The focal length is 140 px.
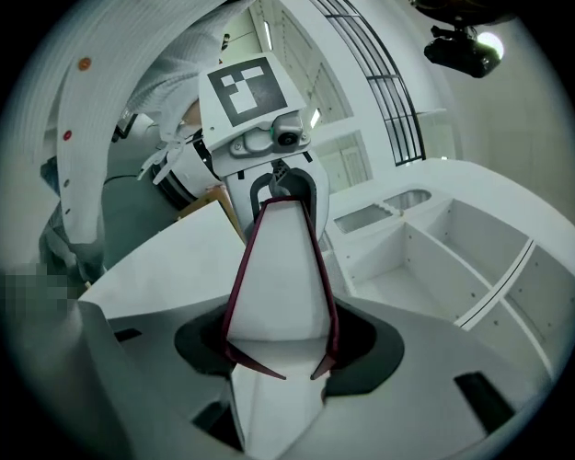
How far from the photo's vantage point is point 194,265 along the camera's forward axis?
45.1 cm

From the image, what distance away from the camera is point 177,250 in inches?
15.86

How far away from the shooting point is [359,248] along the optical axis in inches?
20.34

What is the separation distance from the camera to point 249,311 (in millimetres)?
72

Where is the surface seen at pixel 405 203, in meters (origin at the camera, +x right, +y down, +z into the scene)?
(0.577, -0.126, 0.553)

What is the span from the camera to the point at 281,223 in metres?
0.133

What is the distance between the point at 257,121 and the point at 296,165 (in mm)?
58

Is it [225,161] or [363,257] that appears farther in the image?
[363,257]

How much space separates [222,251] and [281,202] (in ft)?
1.906

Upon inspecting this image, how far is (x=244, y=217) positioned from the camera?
0.138 meters

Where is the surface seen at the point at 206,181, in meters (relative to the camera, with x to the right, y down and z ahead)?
(-0.745, -0.442, 1.135)

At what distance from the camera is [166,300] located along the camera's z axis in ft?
1.032

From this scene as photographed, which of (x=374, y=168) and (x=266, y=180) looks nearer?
(x=266, y=180)

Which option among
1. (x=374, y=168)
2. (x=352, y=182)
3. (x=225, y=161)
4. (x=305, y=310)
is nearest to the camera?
(x=305, y=310)

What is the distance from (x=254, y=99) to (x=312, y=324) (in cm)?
16.7

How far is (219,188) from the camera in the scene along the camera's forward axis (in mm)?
998

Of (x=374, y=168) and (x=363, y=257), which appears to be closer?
(x=363, y=257)

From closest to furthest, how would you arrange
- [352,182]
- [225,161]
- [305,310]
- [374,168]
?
[305,310] < [225,161] < [374,168] < [352,182]

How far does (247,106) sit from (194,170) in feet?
4.401

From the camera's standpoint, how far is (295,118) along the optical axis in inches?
3.95

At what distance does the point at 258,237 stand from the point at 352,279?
2.014 feet

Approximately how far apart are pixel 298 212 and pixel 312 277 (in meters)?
0.072

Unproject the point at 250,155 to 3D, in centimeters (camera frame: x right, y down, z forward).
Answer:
(-3.6, -7.1, 12.2)
